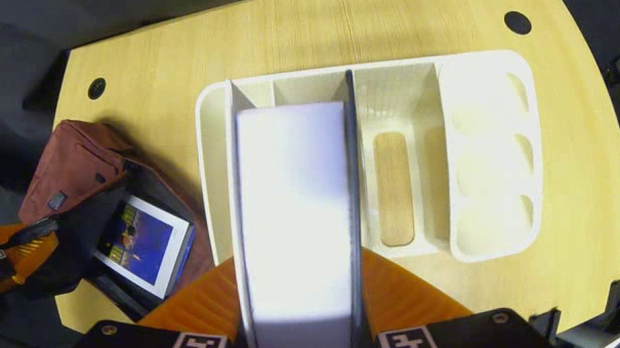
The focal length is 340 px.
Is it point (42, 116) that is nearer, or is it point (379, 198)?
point (379, 198)

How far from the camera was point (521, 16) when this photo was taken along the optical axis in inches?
16.71

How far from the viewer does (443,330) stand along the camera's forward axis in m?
0.080

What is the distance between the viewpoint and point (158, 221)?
0.468 metres

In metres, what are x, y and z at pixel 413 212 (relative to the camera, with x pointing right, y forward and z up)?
(0.141, 0.442, -0.061)

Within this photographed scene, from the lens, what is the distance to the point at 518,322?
0.245 ft

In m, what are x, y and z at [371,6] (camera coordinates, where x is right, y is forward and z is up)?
(0.106, 0.477, 0.302)

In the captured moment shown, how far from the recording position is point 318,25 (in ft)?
1.611

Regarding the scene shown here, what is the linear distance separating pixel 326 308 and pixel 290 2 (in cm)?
55.1

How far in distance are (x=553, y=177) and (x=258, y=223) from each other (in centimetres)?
48.6

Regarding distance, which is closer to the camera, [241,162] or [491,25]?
[241,162]

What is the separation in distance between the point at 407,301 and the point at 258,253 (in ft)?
0.176

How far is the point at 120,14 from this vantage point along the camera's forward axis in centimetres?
46.5

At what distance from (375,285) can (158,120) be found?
52.4 cm

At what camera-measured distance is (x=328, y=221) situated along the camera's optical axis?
0.105 meters

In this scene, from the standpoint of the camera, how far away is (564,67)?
0.411 m

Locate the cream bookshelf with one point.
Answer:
(484, 145)

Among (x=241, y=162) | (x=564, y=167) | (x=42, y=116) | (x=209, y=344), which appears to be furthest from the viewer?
(x=42, y=116)
